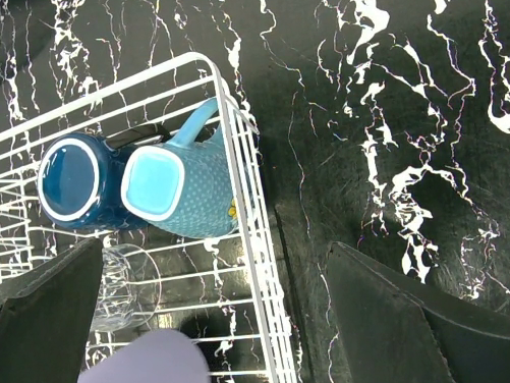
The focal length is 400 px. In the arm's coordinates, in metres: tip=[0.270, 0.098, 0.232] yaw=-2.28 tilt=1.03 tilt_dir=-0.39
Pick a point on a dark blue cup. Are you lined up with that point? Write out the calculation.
Dark blue cup: pixel (81, 166)
Where the gripper would land, going straight down: (332, 239)
Error right in the picture ≈ -0.180 m
Error up in the picture ≈ 0.063 m
Picture right, in the arm's axes = (cos(yaw), sin(yaw)) = (cos(-2.28), sin(-2.28)) = (-0.651, -0.759)
Picture up, in the arm's axes = (-sin(yaw), cos(yaw)) = (0.759, -0.651)
Move = error right · picture right + error up · picture up = -0.180 · (-0.651, -0.759) + 0.063 · (0.759, -0.651) = (0.165, 0.096) m
Goal = tip + move = (0.270, 0.098) + (0.165, 0.096) = (0.435, 0.194) m
Length of the move = √(0.165² + 0.096²) = 0.191 m
Lined up (within 0.02 m)? 0.191 ≥ 0.02, so no
